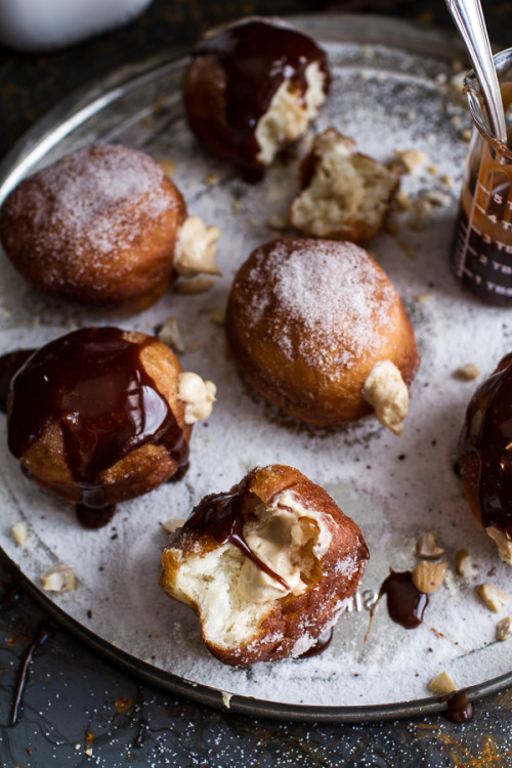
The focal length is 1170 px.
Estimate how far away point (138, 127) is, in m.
0.521
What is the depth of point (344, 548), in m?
0.394
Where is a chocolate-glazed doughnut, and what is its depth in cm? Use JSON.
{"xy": [253, 89], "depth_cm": 47.6}
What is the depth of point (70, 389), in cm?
41.4
